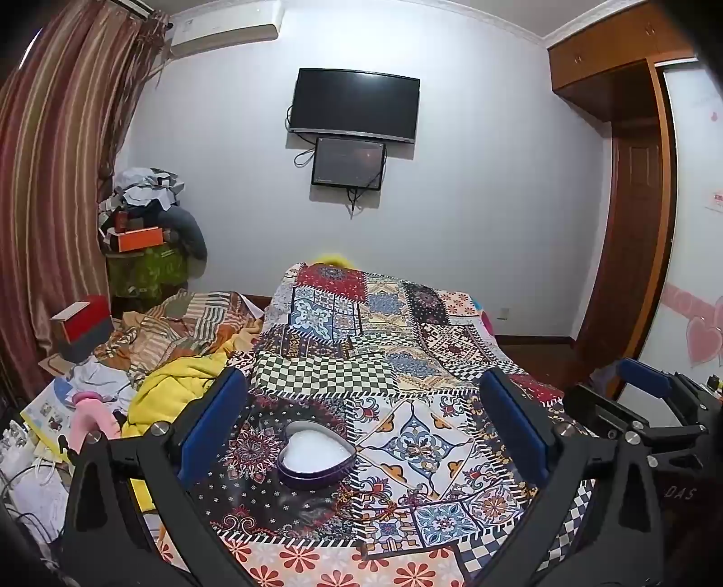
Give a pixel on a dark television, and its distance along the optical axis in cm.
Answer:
(355, 104), 133.9 cm

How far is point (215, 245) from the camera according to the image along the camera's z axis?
1623 millimetres

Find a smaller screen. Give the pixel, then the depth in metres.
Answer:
(349, 163), 1.446 metres

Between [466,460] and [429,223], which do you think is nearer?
[466,460]

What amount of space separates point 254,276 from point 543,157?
7.118ft

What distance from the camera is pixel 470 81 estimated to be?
1334 millimetres

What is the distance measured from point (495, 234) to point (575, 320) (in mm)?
1217

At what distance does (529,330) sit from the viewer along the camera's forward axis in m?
1.952

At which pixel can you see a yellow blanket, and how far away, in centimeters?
(176, 388), 43.2 centimeters

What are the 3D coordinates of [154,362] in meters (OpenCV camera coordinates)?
(-0.599, 0.205, 0.616)

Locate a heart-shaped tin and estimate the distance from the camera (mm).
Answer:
[316, 456], 300 mm

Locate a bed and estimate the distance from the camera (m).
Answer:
(406, 352), 0.638 m

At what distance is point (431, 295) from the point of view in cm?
101.7

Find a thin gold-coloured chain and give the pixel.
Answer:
(366, 501)

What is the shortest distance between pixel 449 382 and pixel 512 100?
1924 millimetres

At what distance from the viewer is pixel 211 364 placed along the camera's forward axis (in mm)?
528

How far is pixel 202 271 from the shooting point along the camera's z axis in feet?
5.480

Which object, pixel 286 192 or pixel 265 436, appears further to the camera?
pixel 286 192

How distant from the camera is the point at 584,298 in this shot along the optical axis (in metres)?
1.837

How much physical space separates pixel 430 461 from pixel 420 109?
5.708ft

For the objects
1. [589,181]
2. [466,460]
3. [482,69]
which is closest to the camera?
[466,460]

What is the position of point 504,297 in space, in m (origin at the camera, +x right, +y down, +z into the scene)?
(1.025, 0.048, 1.838)

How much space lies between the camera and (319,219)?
1.614m
